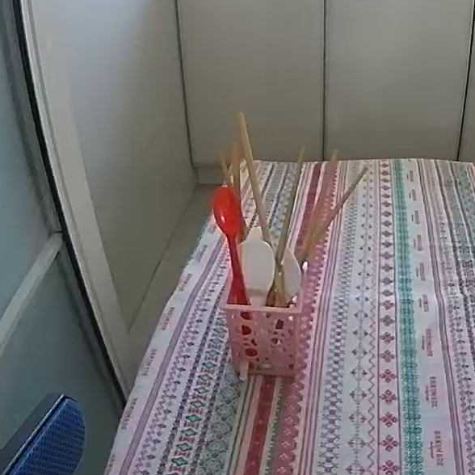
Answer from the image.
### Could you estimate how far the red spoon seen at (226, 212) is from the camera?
0.47 m

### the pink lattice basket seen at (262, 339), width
0.07 m

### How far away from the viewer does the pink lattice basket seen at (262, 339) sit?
0.49 m

